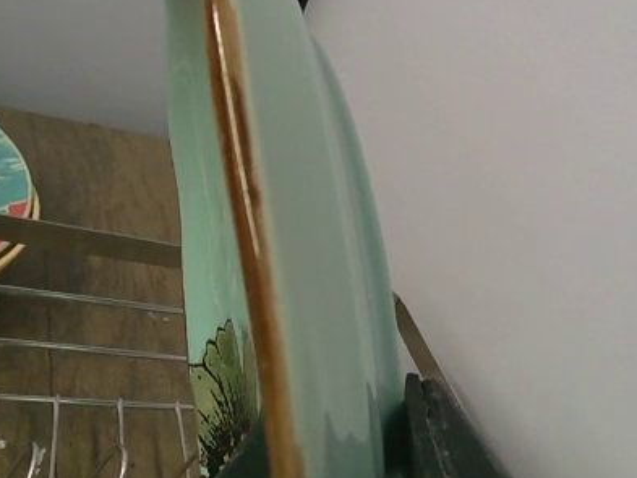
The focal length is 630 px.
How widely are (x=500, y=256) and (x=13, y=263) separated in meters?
0.315

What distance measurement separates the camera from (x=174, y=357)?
0.403 meters

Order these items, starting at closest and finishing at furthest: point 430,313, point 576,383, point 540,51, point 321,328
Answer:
point 321,328, point 576,383, point 540,51, point 430,313

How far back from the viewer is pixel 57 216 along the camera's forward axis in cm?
48.5

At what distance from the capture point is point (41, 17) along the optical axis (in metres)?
0.615

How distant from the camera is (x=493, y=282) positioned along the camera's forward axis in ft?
1.295

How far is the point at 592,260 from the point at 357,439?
29.6 centimetres

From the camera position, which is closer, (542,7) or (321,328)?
(321,328)

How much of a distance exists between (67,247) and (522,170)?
25.9cm

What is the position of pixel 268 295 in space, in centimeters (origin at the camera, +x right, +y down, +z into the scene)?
(-0.5, 0.6, 6.4)

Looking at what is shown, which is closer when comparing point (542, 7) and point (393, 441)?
point (393, 441)

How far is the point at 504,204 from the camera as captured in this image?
39.1cm

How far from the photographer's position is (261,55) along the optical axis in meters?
0.070

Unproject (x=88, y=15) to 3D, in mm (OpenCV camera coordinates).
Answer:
(-231, -225, 629)

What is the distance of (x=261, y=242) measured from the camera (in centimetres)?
6.4

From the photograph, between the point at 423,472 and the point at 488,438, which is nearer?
the point at 423,472

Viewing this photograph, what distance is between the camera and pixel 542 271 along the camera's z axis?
0.362 metres

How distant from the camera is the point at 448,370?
16.73 inches

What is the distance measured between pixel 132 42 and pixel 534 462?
0.549 meters

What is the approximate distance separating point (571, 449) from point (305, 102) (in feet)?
1.046

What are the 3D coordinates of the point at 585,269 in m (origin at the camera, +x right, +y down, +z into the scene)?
(0.145, 0.017, 0.336)

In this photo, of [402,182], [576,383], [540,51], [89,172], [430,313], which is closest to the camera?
[576,383]
